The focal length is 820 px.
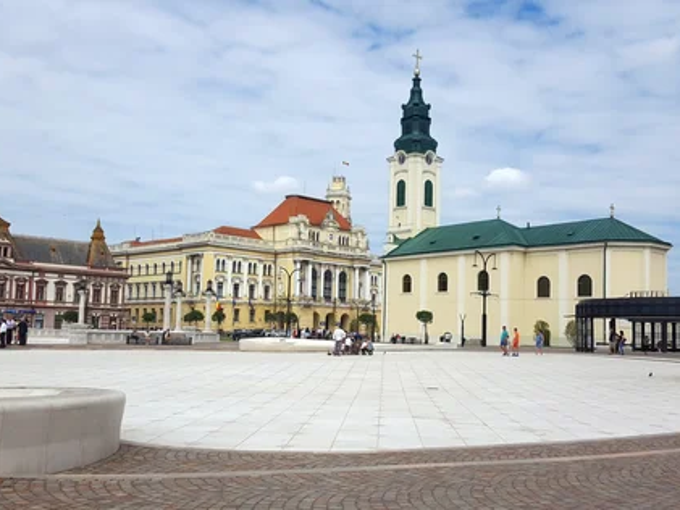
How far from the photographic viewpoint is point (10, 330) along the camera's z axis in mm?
45598

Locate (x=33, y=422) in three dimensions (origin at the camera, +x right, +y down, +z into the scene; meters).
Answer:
(-3.40, 1.86, 9.29)

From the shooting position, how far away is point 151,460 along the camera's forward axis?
419 inches

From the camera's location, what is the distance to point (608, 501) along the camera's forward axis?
339 inches

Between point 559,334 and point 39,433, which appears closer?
point 39,433

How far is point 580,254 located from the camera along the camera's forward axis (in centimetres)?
7897

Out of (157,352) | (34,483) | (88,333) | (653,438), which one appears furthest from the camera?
(88,333)

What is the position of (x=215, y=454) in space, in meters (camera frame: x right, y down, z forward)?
(-1.69, 2.72, 11.29)

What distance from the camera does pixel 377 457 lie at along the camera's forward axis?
36.7ft

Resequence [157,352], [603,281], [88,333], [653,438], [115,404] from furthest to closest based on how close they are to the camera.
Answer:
[603,281] → [88,333] → [157,352] → [653,438] → [115,404]

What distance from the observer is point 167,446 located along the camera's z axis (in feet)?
38.7

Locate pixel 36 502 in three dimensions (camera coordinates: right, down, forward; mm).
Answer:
(-2943, 2406, 8111)

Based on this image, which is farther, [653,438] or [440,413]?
[440,413]

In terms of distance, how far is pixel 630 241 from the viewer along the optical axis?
7539cm

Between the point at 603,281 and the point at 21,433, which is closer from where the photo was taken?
the point at 21,433

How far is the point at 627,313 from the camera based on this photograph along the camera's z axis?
183ft

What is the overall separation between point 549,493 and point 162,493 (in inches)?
165

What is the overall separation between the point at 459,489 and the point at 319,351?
41552mm

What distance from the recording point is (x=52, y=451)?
953 cm

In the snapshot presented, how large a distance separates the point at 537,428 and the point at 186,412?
659cm

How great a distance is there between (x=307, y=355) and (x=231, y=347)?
13715mm

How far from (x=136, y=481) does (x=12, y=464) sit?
4.41ft

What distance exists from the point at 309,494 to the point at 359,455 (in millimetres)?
2665
